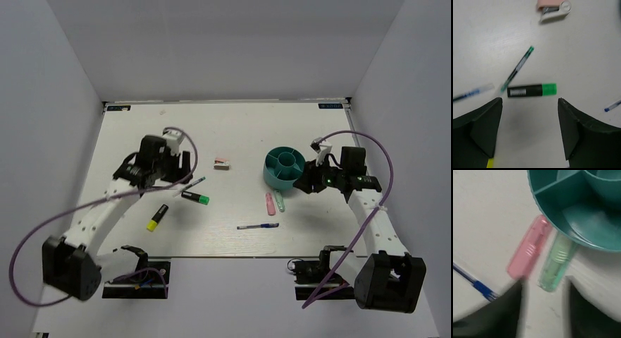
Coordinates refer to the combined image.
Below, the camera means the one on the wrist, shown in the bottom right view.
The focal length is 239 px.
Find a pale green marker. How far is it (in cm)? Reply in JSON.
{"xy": [556, 262], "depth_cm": 27.4}
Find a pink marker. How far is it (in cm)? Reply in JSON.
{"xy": [529, 246], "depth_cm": 28.7}
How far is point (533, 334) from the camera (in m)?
0.291
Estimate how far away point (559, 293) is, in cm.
28.1
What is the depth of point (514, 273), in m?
0.290
